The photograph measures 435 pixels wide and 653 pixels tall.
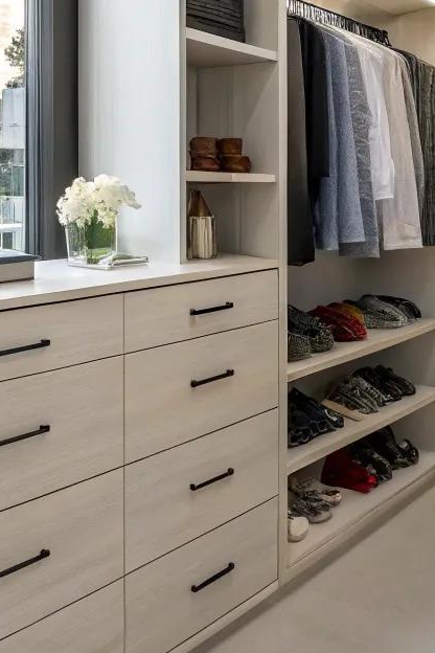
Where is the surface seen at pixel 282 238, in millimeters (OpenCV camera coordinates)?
(197, -276, 2116)

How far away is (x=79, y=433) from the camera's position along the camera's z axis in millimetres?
1608

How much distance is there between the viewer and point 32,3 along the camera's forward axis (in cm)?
205

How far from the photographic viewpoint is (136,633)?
1.83m

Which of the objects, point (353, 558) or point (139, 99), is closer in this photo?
point (139, 99)

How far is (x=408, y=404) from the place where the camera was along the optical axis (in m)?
3.00

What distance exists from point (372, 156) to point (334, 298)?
892 millimetres

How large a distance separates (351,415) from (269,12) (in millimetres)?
1539

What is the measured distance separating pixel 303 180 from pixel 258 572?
113 cm

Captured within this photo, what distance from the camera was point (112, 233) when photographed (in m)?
1.88

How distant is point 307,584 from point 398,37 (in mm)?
2254

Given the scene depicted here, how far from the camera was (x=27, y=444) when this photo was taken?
4.95 feet

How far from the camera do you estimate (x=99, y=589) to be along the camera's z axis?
1.72 metres

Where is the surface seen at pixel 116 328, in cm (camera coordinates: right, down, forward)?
(-23, -1, 164)

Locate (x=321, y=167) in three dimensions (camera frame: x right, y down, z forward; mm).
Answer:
(339, -521, 2240)

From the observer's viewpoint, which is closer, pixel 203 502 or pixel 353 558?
pixel 203 502

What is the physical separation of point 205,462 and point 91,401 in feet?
1.46

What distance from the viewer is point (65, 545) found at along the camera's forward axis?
1.62 m

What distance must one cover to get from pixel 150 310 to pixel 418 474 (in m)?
1.72

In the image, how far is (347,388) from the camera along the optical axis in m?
2.90
